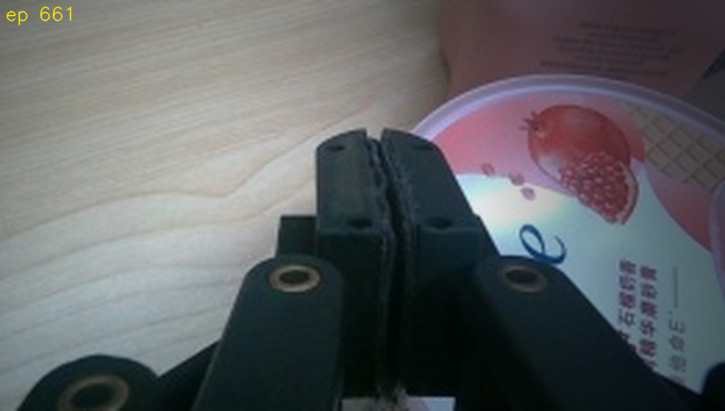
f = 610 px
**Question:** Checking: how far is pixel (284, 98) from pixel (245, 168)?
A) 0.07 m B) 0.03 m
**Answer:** B

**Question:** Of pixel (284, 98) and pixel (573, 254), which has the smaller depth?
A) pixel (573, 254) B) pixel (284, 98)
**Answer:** A

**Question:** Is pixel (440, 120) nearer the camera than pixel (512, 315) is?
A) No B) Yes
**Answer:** A

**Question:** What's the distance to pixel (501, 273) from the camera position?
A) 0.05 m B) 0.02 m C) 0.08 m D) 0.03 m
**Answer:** C

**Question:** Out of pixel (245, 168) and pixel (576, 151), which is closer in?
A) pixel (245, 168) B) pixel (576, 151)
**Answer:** B

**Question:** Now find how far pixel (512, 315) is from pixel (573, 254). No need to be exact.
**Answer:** 0.04 m

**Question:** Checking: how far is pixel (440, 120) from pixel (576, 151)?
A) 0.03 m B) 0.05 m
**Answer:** A

